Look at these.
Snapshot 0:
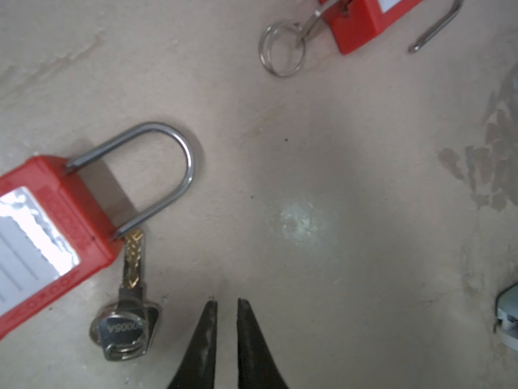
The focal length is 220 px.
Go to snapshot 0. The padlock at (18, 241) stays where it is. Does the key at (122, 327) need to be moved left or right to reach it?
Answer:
Left.
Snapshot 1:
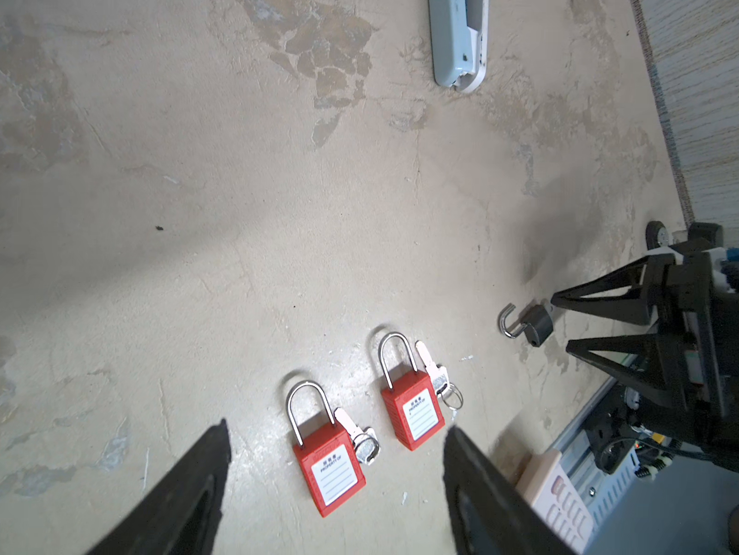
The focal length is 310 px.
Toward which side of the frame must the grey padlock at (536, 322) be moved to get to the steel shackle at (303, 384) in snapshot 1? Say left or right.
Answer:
Left.
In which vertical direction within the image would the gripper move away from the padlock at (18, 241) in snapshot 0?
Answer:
Down.
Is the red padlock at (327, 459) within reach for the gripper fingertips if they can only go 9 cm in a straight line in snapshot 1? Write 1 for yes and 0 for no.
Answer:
0
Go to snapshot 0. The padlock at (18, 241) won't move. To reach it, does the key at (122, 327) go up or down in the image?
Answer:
Up.
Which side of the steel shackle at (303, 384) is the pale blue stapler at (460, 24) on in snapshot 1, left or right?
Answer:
Right.
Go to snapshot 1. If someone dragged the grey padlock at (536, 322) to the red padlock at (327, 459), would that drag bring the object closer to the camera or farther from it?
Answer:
Closer.
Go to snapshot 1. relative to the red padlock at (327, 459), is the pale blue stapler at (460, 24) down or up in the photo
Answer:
Up.
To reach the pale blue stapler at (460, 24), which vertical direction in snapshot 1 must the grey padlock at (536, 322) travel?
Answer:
Up.
